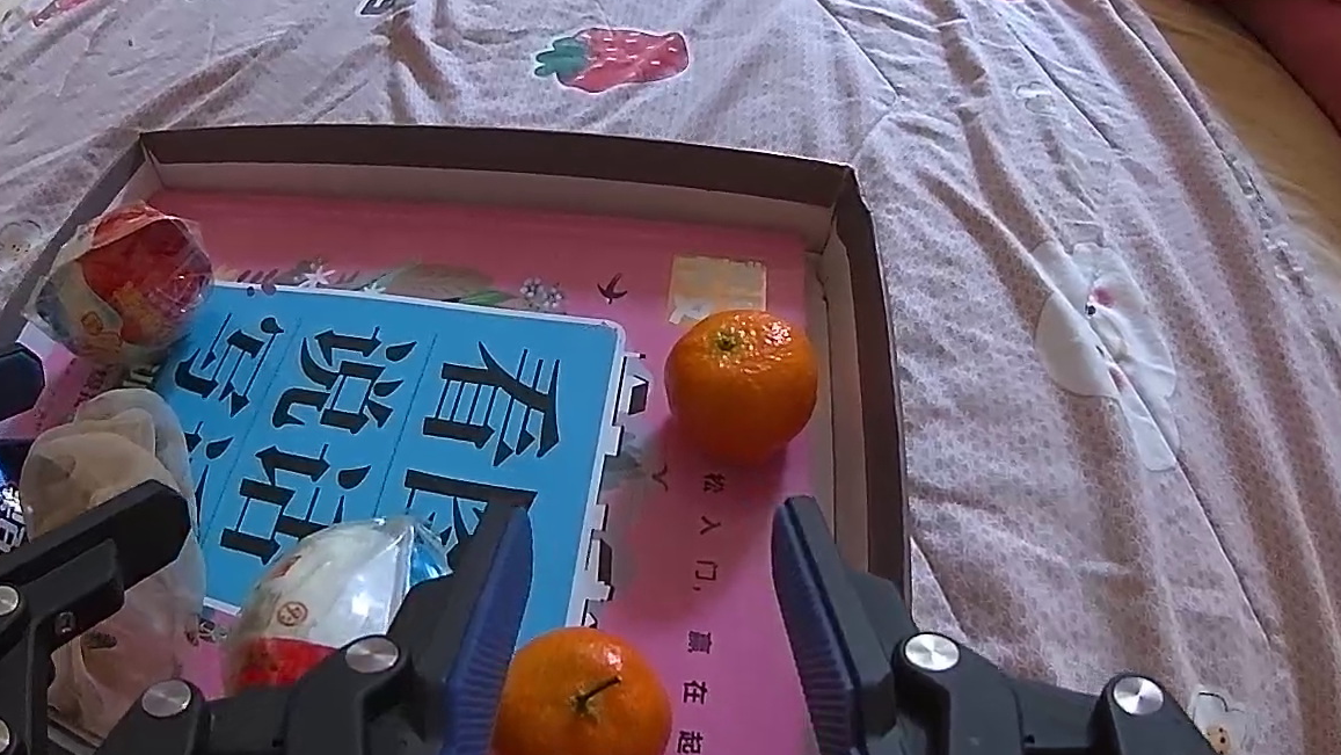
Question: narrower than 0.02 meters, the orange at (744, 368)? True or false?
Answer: false

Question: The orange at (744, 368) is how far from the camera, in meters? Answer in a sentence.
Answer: The estimated depth of the orange at (744, 368) from the camera is 0.177 meters.

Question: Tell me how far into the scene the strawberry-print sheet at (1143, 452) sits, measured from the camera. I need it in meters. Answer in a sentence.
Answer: From the viewpoint of this photo, the strawberry-print sheet at (1143, 452) is 0.193 meters away.

